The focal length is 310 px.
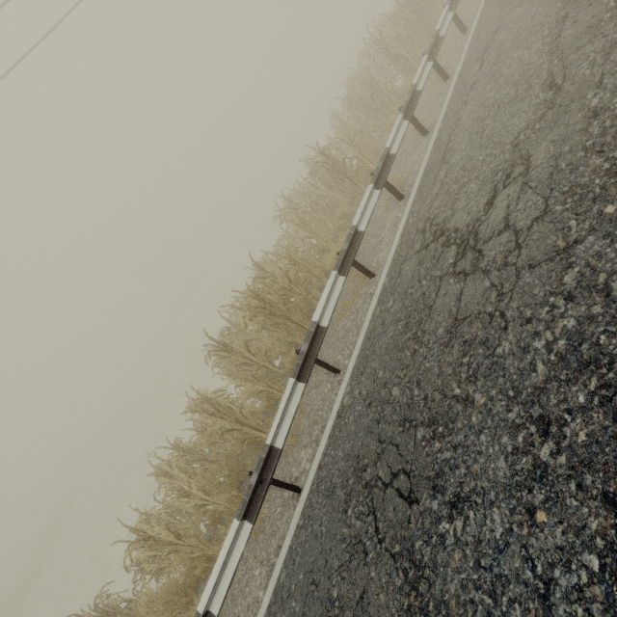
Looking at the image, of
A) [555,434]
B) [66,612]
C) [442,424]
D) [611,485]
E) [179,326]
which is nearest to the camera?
[611,485]

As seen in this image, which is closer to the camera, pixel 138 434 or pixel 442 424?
pixel 442 424

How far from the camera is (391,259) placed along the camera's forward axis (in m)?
5.59

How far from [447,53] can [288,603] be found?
506 inches

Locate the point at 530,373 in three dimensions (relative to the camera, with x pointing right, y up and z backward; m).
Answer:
(1.90, -0.56, -2.64)

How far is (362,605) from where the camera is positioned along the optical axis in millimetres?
2883

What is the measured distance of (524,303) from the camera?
9.84 ft

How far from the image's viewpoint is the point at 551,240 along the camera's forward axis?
122 inches

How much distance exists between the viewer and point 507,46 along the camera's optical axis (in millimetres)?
5812

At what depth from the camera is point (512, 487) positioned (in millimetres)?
2355

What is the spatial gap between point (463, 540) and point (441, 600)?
46 cm

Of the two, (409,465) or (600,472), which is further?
(409,465)

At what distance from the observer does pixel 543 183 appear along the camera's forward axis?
353cm

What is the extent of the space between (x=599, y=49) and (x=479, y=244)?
2.80 m

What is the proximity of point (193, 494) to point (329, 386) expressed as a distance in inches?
132

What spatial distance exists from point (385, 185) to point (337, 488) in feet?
18.7

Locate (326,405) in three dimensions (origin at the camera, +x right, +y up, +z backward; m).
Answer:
(0.31, -1.66, -5.29)

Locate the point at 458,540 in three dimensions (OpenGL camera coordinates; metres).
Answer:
(1.21, -1.86, -2.48)

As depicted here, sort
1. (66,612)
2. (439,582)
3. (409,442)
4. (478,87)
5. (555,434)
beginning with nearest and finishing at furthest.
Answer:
(555,434)
(439,582)
(409,442)
(478,87)
(66,612)

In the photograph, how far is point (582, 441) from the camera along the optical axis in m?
2.15

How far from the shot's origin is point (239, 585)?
16.0ft

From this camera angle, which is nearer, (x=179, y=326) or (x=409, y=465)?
(x=409, y=465)
